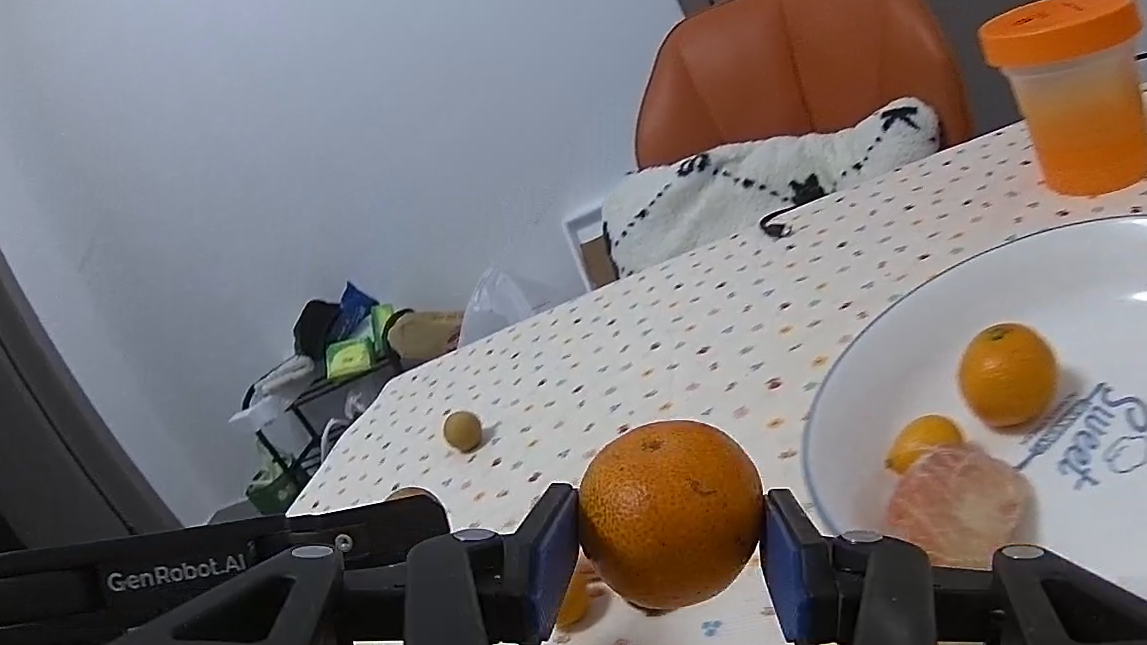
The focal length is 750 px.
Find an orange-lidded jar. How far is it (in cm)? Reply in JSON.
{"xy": [1066, 53], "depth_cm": 34.7}
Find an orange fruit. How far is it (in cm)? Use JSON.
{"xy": [672, 495], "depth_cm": 12.4}
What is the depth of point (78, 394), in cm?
209.0
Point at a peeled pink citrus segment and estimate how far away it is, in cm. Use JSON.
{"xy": [955, 504], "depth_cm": 20.4}
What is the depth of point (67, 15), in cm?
164.0
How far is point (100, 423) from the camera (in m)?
2.157
